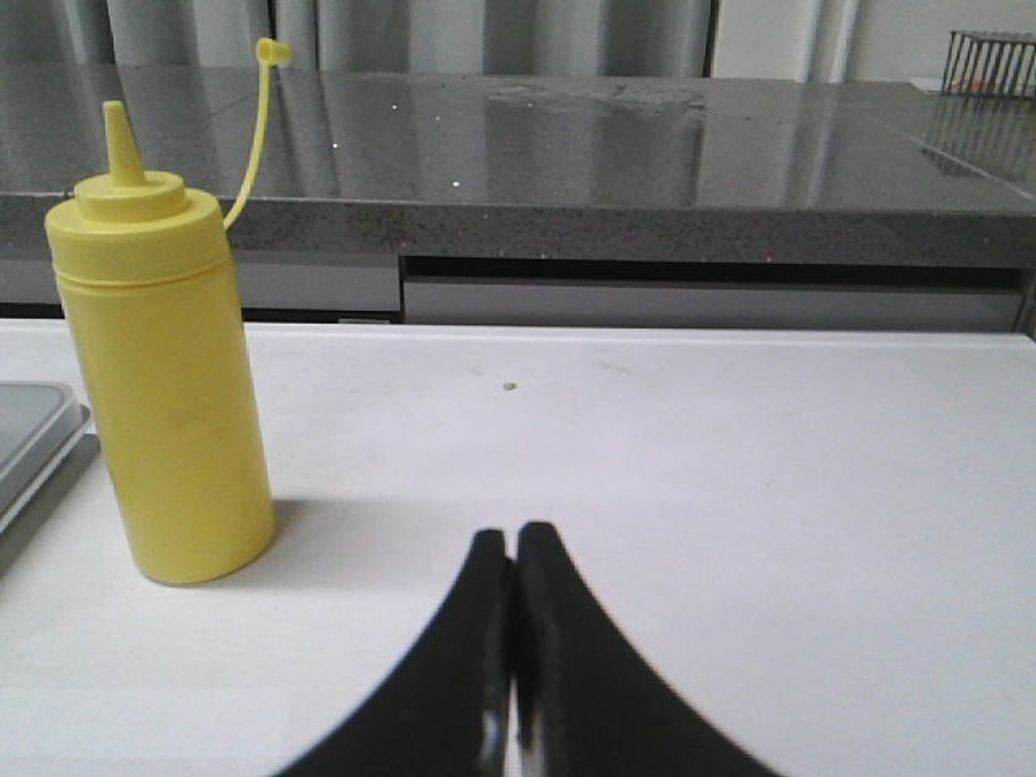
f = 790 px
How long is the bottle?
About 19.8 cm.
Please report the distance between the lens and the bottle.
About 29.0 cm.
